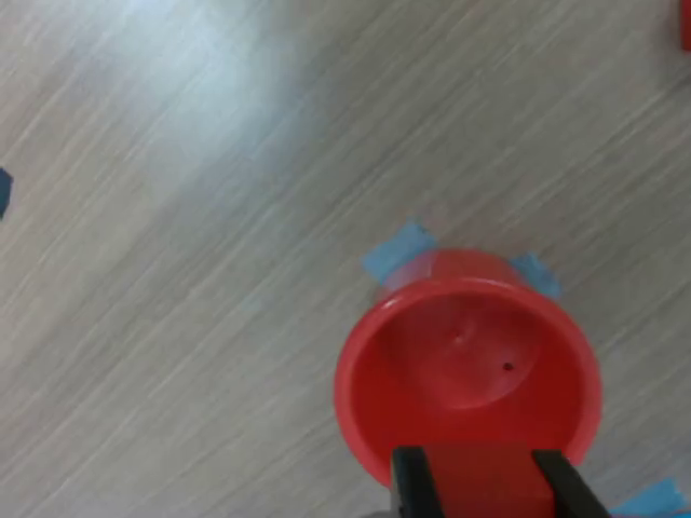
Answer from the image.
Input: Depth to pixel (235, 278), please.
(A) 15.4 cm
(B) 65.0 cm
(C) 31.7 cm
Output: C
Input: Looking at this photo, what's the depth of pixel (635, 264)?
(A) 15.3 cm
(B) 29.4 cm
Output: B
Input: Please estimate how far pixel (620, 491) lies from pixel (81, 55).
(A) 19.5 cm
(B) 54.0 cm
(C) 89.8 cm
(D) 32.4 cm
Output: D
Input: Can you tell how far pixel (290, 259) is from the camera?
(A) 15.6 cm
(B) 123.9 cm
(C) 31.1 cm
(D) 62.1 cm
Output: C
Input: what depth is pixel (48, 17) at
(A) 55.3 cm
(B) 29.3 cm
Output: B
Input: What distance is pixel (81, 55) from the camera at?
(A) 44.1 cm
(B) 29.6 cm
(C) 65.6 cm
(D) 19.9 cm
Output: B
